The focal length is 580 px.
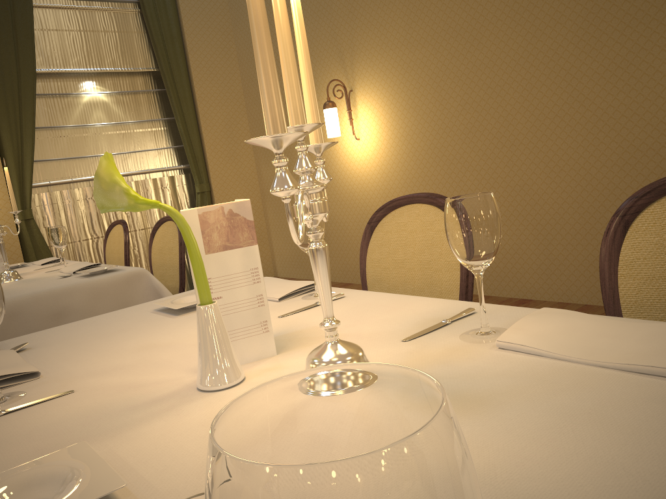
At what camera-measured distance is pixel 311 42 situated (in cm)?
512

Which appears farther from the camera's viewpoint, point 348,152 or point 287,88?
point 348,152

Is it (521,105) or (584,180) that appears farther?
(521,105)

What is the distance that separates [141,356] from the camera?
1128 millimetres

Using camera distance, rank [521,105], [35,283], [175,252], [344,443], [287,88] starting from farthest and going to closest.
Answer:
[521,105] > [175,252] > [35,283] > [287,88] > [344,443]

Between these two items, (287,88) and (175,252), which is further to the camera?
(175,252)

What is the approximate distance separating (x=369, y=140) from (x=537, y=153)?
5.11 ft

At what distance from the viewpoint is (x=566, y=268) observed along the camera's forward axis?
365cm

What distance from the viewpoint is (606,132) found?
10.8 feet

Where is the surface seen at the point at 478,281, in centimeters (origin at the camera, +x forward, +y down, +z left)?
(92, 5, -23)

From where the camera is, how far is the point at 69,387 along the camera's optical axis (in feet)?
3.28

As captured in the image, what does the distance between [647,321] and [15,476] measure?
0.88 metres

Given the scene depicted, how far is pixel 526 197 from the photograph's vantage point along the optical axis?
148 inches

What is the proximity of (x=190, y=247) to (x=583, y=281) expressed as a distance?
3.24 metres

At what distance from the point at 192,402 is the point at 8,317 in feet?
6.02

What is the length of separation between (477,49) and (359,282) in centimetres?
230

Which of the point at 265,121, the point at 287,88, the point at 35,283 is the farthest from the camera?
the point at 35,283

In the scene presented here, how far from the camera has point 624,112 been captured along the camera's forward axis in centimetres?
318

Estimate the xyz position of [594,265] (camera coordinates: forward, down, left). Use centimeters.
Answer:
(349, 10, -159)

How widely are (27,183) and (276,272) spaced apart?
259 cm

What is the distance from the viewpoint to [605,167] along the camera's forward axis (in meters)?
3.32

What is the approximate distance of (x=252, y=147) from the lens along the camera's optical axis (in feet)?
20.4

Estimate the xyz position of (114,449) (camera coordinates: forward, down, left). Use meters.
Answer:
(0.72, 0.25, 0.27)
